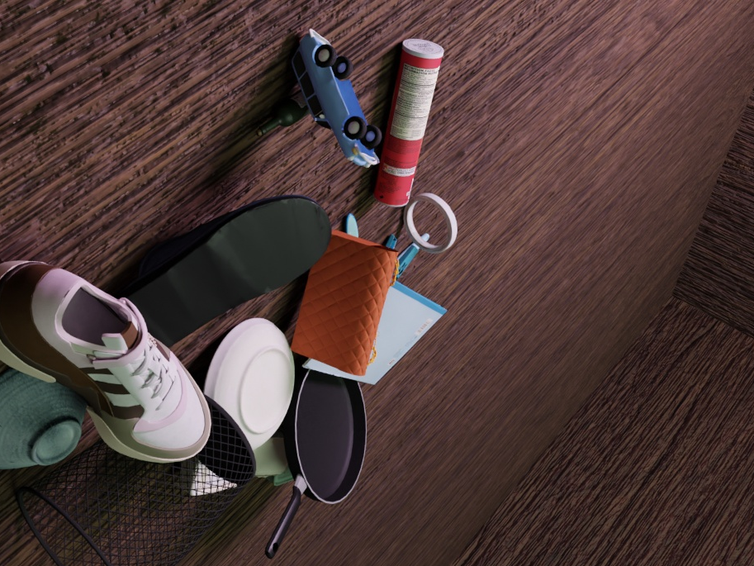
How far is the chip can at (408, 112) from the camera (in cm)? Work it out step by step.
Edge pixels: (424, 39), (392, 206)
Real size across the view ≈ 22.2 cm
Apparent size = √((424 − 392)² + (206 − 39)²) = 170 px
Focal length ≈ 760 px
Depth = focal length × real size ÷ apparent size = 760 × 22.2 ÷ 170 = 99.2 cm
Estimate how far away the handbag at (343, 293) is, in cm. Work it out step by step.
Edge pixels: (363, 239), (324, 363)
Real size across the view ≈ 17.6 cm
Apparent size = √((363 − 324)² + (363 − 239)²) = 130 px
Depth = focal length × real size ÷ apparent size = 760 × 17.6 ÷ 130 = 102.9 cm
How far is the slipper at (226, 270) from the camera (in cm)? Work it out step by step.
Edge pixels: (138, 309), (323, 210)
Real size across the view ≈ 22.6 cm
Apparent size = √((323 − 138)² + (309 − 210)²) = 210 px
Depth = focal length × real size ÷ apparent size = 760 × 22.6 ÷ 210 = 81.8 cm
